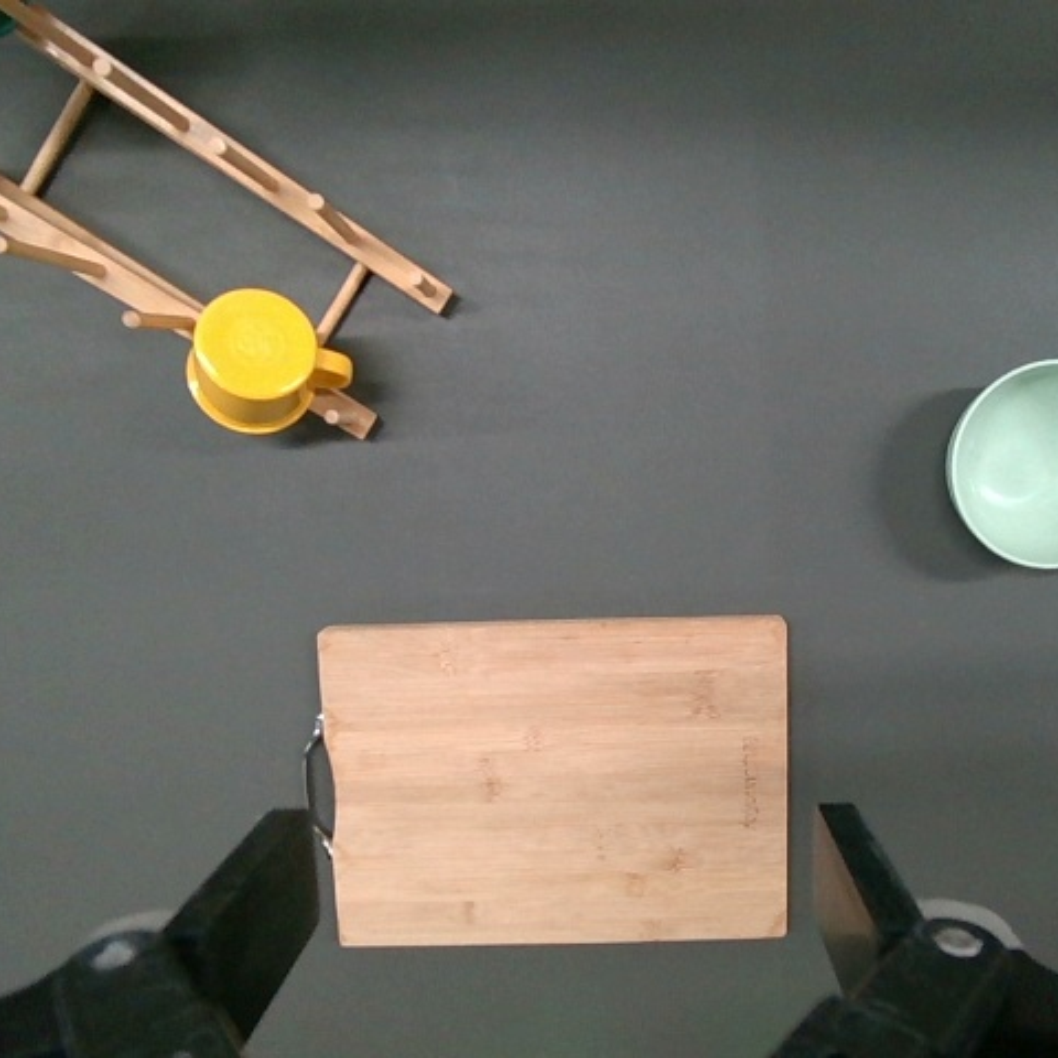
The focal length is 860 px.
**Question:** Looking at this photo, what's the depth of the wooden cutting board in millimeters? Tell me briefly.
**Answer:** Approximately 614 millimeters.

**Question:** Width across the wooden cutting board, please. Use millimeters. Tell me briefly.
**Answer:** I'd put it at 324 millimeters.

